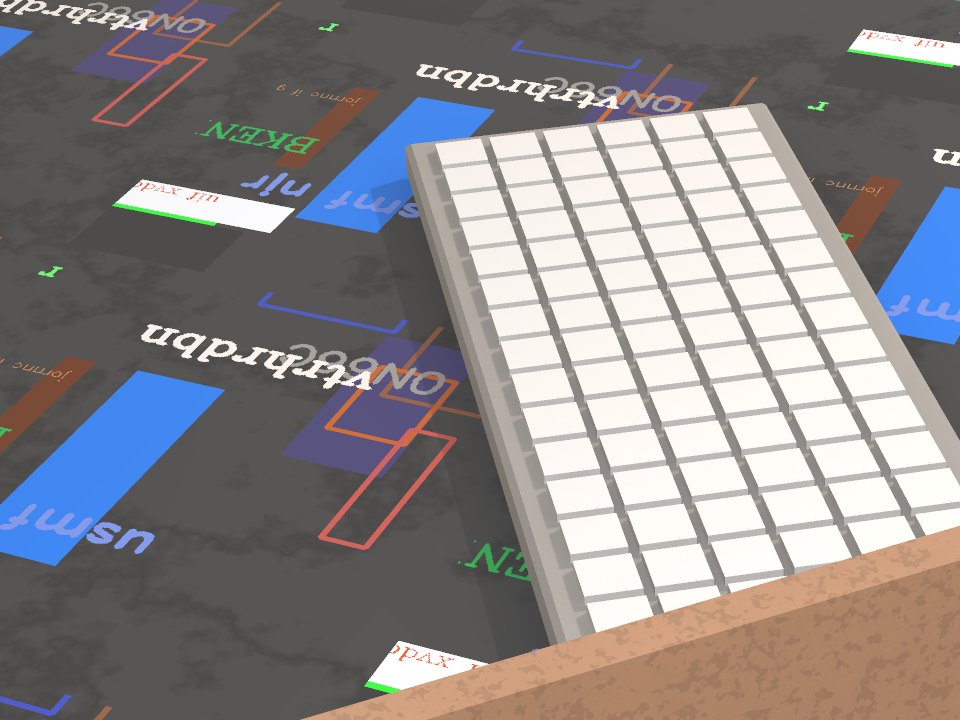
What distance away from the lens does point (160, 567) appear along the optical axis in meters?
0.741

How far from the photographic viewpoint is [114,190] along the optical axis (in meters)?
0.931

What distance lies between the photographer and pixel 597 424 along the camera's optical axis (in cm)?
76.2

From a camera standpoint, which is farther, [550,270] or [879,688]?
[550,270]

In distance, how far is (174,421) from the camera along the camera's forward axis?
0.804m

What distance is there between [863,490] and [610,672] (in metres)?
0.311

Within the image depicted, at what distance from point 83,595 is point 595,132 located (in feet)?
0.926

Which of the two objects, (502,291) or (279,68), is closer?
(502,291)

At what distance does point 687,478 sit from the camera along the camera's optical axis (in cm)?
73.7

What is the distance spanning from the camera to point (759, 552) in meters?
0.706

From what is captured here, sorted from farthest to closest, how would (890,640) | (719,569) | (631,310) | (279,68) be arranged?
(279,68) > (631,310) > (719,569) > (890,640)

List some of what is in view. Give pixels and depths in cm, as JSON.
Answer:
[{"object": "keyboard", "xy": [676, 362], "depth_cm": 78.8}]

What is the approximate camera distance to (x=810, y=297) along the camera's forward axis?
81.6 cm

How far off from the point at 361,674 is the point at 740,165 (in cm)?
27.2

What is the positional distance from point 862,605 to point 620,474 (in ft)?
0.976

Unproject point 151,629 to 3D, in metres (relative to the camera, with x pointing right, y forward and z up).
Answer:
(-0.089, 0.718, -0.073)

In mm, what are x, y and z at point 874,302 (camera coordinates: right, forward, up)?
(122, 817, 18)

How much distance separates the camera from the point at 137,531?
0.756 m
